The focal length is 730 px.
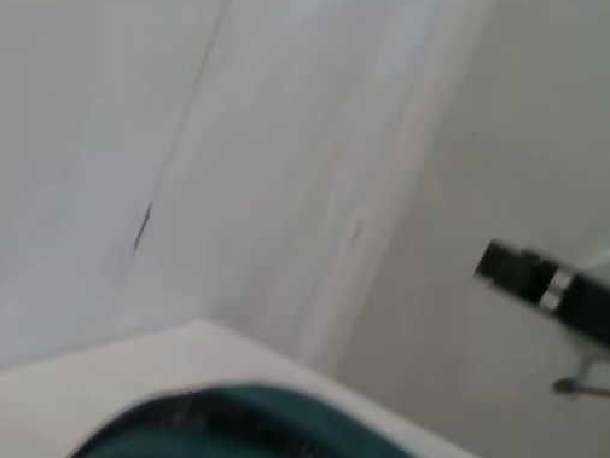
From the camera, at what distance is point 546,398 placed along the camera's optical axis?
164.9 centimetres

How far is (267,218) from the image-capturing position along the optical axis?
0.959 meters

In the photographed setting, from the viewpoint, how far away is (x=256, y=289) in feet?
3.407

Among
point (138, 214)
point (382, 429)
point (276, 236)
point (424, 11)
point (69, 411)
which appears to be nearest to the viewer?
point (69, 411)

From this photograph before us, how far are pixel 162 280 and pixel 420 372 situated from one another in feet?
3.562

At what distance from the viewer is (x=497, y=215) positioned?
65.46 inches

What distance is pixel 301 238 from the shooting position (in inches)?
43.95

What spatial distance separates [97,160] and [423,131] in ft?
3.539

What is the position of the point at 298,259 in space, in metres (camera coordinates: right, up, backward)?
(-0.010, -0.048, -1.155)

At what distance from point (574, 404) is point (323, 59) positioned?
109.9 centimetres

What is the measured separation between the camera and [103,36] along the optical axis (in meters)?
0.524

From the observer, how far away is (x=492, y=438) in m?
1.687

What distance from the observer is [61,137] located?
20.85 inches

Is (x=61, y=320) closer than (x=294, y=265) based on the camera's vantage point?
Yes

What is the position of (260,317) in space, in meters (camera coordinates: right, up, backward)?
(-0.067, -0.133, -1.108)

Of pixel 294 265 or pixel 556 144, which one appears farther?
pixel 556 144

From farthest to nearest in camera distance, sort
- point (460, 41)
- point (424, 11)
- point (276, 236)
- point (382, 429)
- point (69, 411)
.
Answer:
1. point (460, 41)
2. point (424, 11)
3. point (276, 236)
4. point (382, 429)
5. point (69, 411)

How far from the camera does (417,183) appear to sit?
1.713 m

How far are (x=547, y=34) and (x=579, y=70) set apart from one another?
0.344 ft

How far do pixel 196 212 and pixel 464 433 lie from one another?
1159 millimetres

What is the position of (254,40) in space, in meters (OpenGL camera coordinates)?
(-0.050, 0.186, -0.726)

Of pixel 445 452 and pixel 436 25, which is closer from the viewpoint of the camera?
pixel 445 452

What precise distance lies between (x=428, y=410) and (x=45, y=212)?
4.417 ft
